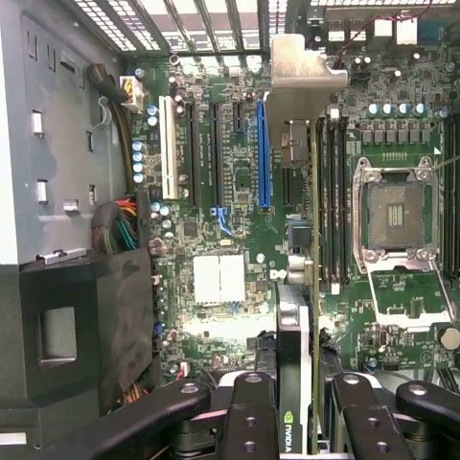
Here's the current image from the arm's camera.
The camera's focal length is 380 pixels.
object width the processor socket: 7.6 centimeters
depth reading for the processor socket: 33.4 centimeters
